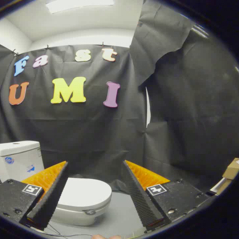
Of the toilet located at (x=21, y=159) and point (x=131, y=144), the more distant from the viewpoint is point (x=131, y=144).
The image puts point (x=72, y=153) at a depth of 111 centimeters.
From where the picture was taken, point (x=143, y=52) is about 80 centimeters away.
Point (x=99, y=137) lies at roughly 120 centimeters from the camera.
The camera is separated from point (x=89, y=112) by 115 centimeters.
